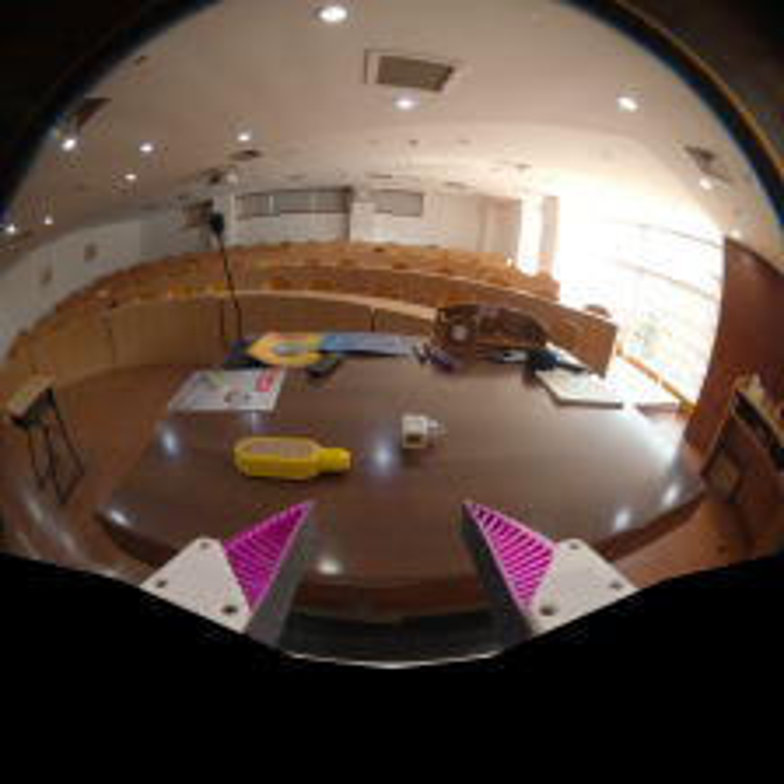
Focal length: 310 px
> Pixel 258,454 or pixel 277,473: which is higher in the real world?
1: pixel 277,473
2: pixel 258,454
2: pixel 258,454
